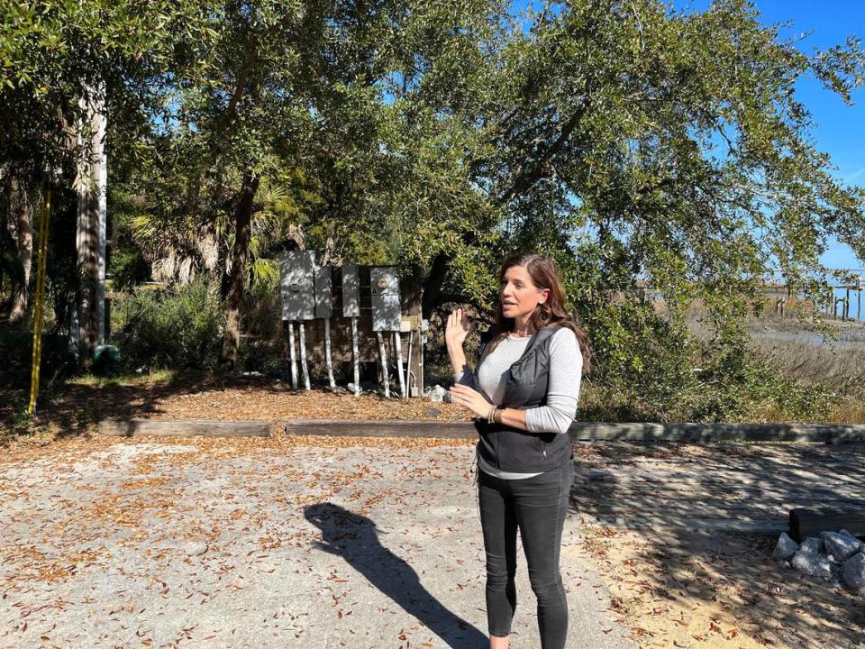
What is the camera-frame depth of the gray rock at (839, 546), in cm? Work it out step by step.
Opposite edges: (822, 544), (863, 544)
Real span across the line of sight ≈ 23.6 cm
Apparent span = 863 − 822 = 41 px
Focal length ≈ 660 px
Depth = focal length × real span / apparent span = 660 × 23.6 / 41 = 379.9 cm
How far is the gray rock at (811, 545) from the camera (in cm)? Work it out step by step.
Opposite edges: (797, 548), (824, 548)
Real span across the line of sight ≈ 16.6 cm
Apparent span = 824 − 797 = 27 px
Depth = focal length × real span / apparent span = 660 × 16.6 / 27 = 405.8 cm
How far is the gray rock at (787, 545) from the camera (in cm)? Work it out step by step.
Opposite edges: (787, 533), (778, 559)
Real span across the line of sight ≈ 16.9 cm
Apparent span = √((787 − 778)² + (559 − 533)²) = 28 px
Depth = focal length × real span / apparent span = 660 × 16.9 / 28 = 398.4 cm
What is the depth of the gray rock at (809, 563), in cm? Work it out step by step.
Opposite edges: (792, 557), (833, 574)
Real span across the line of sight ≈ 26.2 cm
Apparent span = √((833 − 792)² + (574 − 557)²) = 44 px
Depth = focal length × real span / apparent span = 660 × 26.2 / 44 = 393.0 cm
